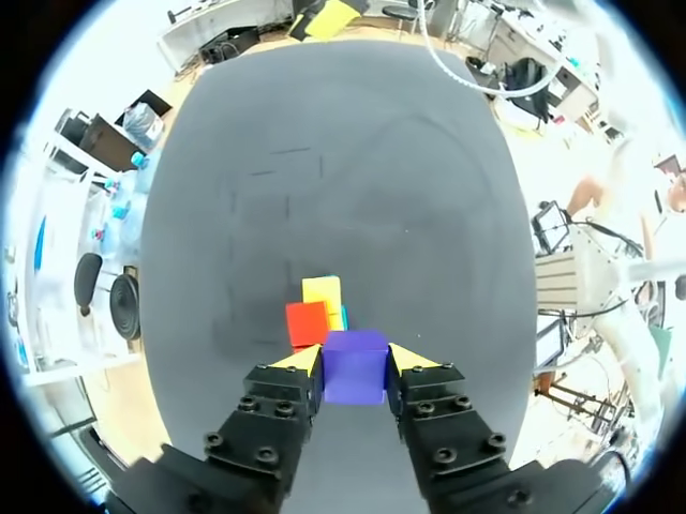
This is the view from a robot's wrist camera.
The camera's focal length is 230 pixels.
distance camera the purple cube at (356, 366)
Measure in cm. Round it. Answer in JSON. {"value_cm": 9}
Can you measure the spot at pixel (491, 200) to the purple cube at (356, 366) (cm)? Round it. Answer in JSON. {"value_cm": 33}
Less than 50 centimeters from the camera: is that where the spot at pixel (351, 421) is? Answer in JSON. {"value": true}
